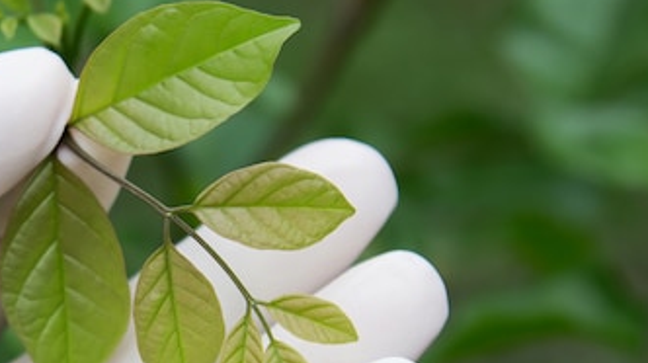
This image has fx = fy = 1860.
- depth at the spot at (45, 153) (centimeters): 35.1
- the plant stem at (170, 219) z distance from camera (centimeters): 33.4
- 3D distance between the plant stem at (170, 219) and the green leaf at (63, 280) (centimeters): 2.8
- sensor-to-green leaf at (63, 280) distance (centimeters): 35.1
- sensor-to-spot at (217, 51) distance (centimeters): 32.8
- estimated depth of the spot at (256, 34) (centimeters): 32.6
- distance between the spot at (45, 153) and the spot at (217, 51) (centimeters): 4.1
